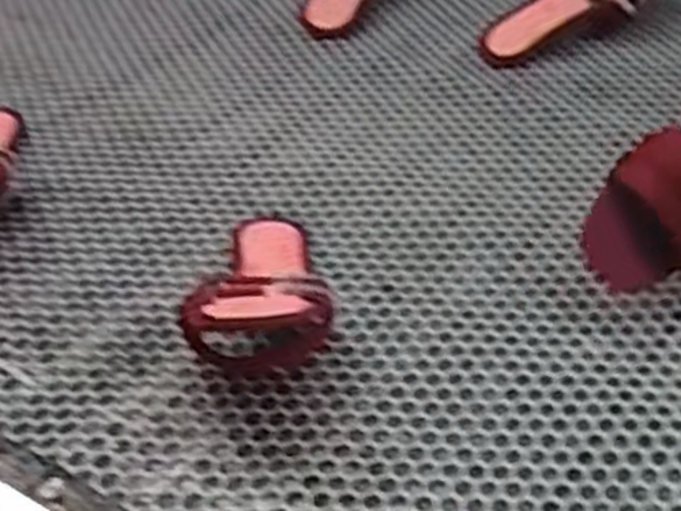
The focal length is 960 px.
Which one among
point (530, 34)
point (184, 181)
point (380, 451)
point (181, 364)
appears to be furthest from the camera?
point (530, 34)

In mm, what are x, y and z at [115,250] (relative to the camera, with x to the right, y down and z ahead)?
(-184, -4, 824)

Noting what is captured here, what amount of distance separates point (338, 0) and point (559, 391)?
0.643 meters

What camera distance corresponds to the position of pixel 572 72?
954 millimetres

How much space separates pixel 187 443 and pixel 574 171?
1.396 ft

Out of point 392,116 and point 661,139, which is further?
point 392,116

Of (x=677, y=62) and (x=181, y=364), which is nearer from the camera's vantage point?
(x=181, y=364)

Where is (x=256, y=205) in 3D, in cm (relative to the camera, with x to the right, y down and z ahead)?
(-7.2, -4.4, 86.1)

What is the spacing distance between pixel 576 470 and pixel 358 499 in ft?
0.452

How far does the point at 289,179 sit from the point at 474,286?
232 millimetres

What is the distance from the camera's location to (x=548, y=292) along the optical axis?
721 millimetres

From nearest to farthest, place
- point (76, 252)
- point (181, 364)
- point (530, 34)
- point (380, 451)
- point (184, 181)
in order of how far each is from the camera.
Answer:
1. point (380, 451)
2. point (181, 364)
3. point (76, 252)
4. point (184, 181)
5. point (530, 34)

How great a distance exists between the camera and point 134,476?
0.612m

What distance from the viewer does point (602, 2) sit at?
1003mm

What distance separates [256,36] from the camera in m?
1.140

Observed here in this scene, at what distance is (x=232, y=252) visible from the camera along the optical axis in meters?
0.785

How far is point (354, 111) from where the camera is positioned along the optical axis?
972 millimetres

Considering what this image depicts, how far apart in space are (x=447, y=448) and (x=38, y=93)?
65.2 centimetres

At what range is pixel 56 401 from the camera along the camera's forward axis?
67.0 centimetres

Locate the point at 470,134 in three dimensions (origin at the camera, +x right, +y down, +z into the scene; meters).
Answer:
(0.125, -0.116, 0.918)

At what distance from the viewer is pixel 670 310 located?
692 mm

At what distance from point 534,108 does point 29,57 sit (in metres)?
0.606

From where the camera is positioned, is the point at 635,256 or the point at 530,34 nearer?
the point at 635,256
